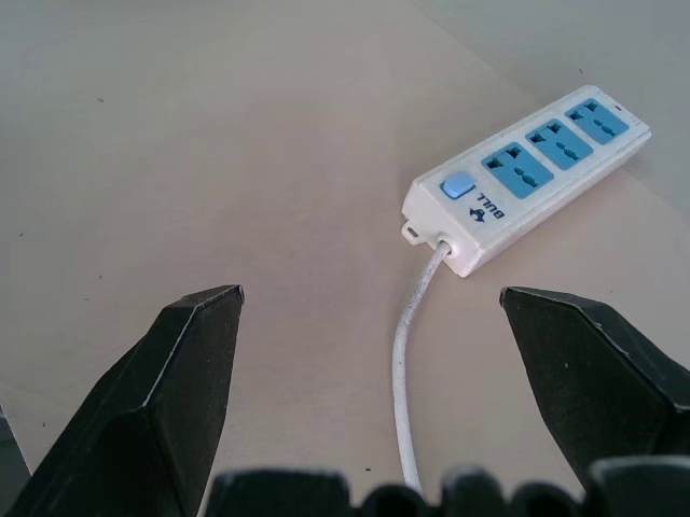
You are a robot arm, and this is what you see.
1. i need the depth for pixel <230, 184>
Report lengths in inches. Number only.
10.7
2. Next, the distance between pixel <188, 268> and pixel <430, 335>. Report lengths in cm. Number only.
13.9
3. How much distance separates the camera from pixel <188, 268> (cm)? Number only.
23.8
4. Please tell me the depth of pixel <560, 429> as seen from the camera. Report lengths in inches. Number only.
3.1
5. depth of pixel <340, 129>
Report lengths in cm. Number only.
30.9
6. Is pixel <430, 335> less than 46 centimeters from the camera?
yes
